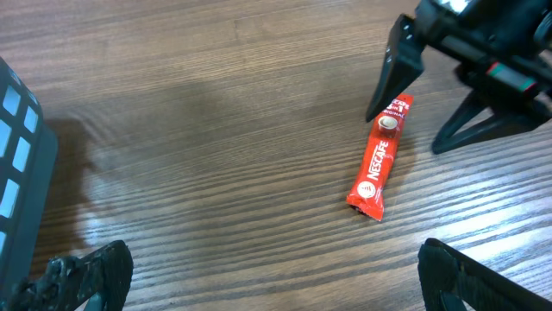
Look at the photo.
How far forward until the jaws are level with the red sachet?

13.1 centimetres

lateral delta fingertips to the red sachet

Right by 7.7 centimetres

